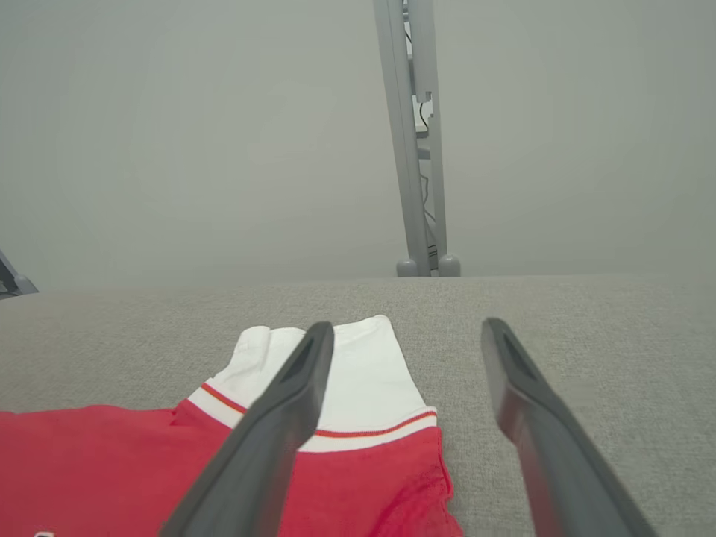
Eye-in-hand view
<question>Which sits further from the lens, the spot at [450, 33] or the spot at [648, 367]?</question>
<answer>spot at [450, 33]</answer>
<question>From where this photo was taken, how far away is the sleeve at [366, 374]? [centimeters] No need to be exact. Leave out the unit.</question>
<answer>25</answer>
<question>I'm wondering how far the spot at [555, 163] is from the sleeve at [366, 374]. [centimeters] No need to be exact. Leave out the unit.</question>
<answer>44</answer>
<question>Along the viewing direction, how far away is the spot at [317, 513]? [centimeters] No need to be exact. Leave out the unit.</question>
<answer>18</answer>
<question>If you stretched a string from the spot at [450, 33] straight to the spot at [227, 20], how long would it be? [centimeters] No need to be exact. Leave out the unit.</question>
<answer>31</answer>
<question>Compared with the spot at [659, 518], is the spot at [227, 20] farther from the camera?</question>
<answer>yes</answer>
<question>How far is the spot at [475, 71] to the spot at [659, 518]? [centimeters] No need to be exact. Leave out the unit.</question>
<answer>50</answer>
